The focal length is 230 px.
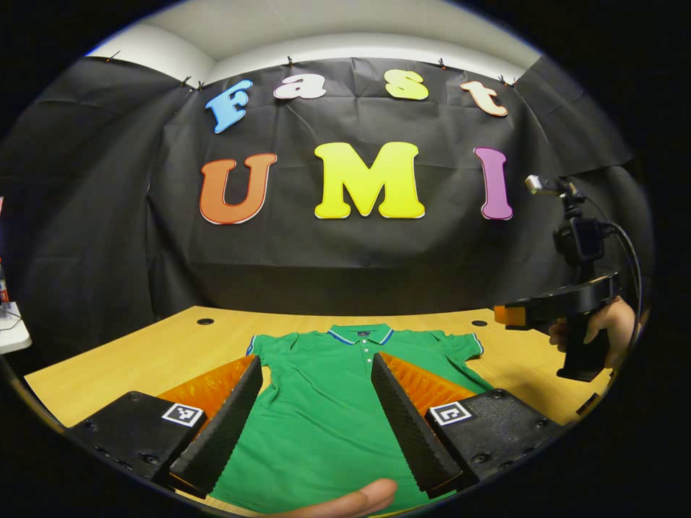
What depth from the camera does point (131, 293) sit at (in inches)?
21.81

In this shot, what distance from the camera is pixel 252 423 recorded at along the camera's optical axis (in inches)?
8.08

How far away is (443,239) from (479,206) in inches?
7.34

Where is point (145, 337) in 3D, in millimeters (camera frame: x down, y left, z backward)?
(217, 481, -368)

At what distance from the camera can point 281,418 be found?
226 millimetres

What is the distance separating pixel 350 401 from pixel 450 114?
1.037 metres

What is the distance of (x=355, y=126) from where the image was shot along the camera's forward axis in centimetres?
67.8

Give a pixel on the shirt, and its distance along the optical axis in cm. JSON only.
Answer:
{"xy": [324, 417], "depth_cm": 23.7}

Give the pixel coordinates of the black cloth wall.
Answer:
(93, 216)

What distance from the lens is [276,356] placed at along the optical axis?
0.406 metres

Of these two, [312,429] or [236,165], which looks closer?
[312,429]

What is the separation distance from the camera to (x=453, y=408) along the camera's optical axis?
0.065 metres

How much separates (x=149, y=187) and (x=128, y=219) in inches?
7.14

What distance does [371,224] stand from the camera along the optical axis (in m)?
0.671

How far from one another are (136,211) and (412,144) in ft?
3.406

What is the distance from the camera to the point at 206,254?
2.240 feet

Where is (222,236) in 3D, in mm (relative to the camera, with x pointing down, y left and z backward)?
(-89, 405, -684)

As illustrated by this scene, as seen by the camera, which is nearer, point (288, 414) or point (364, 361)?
point (288, 414)
